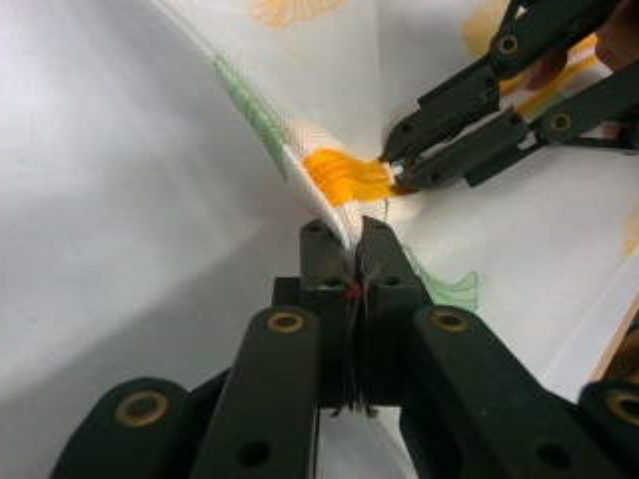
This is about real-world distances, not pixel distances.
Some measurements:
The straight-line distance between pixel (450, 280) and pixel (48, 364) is 13.7 cm.
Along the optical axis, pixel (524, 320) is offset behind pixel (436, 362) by 11.6 cm.
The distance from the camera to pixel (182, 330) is 12.1 cm.
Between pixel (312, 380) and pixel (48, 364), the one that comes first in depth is pixel (312, 380).
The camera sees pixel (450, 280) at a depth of 17.2 cm.
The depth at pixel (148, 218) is 12.7 cm.
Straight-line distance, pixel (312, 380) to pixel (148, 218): 8.8 cm.
